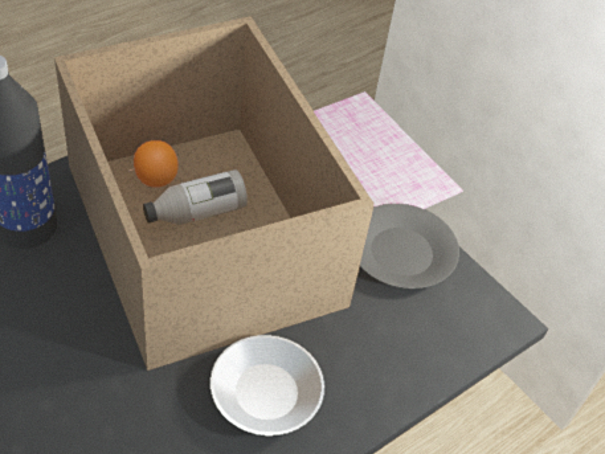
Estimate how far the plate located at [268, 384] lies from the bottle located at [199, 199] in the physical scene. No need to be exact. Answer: 0.3 m.
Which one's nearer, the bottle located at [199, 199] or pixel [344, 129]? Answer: The bottle located at [199, 199].
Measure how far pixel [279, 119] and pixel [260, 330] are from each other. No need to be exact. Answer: 0.3 m.
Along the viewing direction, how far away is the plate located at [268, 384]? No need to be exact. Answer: 1.2 m.
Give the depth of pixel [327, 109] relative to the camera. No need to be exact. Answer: 1.5 m.
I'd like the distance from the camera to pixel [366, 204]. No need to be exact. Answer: 1.1 m.
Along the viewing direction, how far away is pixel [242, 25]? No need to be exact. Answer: 1.3 m.
